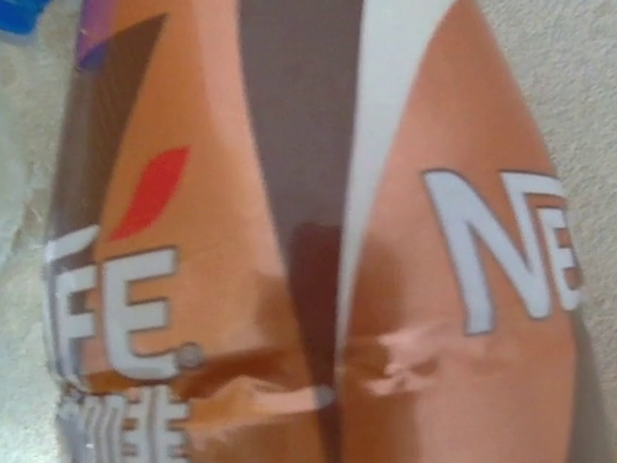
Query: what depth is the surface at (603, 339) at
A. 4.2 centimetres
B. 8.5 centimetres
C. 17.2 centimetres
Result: B
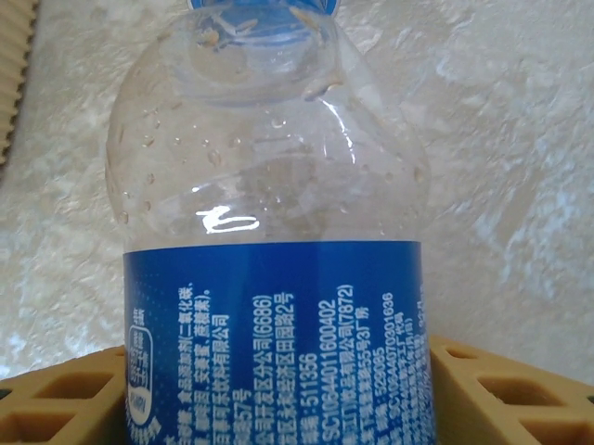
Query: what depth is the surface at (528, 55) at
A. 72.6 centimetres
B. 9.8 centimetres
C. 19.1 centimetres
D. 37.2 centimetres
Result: B
